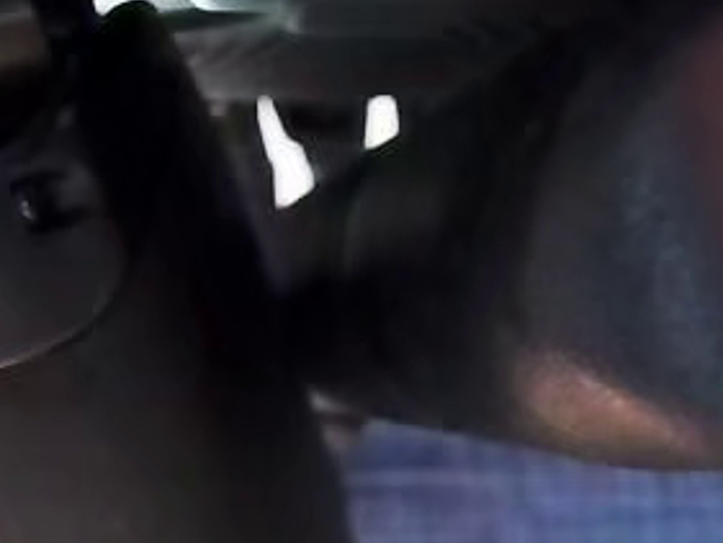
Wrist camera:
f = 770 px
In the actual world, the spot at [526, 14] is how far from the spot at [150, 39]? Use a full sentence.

The real-world distance between the spot at [526, 14] and the spot at [150, 39] is approximately 1.2 in.

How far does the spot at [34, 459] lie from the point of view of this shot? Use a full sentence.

The spot at [34, 459] appears at a camera distance of 2.5 in.

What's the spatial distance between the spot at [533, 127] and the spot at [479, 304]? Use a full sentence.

Measured in 3D, the distance from the spot at [533, 127] to the spot at [479, 304] is 0.6 in.

